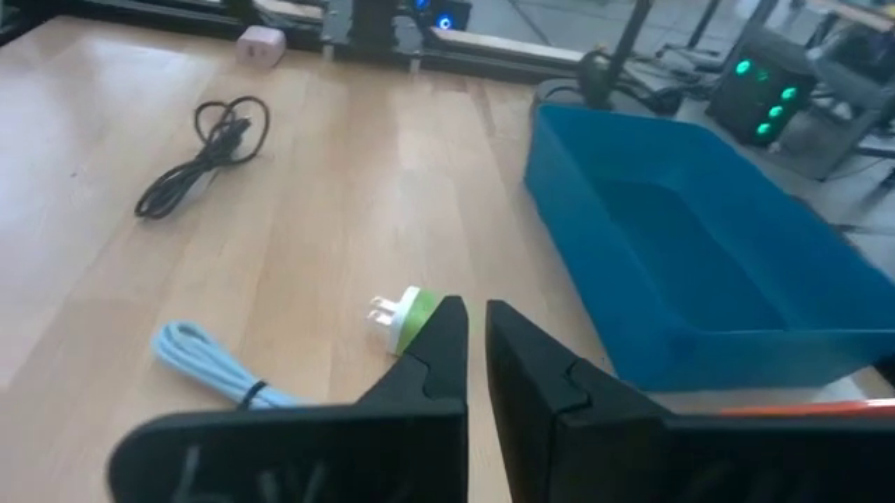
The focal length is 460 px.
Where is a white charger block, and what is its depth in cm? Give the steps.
Position in the image: (262, 41)
Edge pixels: (236, 43), (283, 50)
Span in pixels = √((283 − 236)² + (50 − 43)²) = 48 px
Physical span ≈ 5.0 cm
Distance = focal length × physical span ÷ span in pixels = 460 × 5.0 ÷ 48 = 47.9 cm
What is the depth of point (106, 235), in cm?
28.2
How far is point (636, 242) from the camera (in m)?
0.388
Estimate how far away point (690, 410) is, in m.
0.269
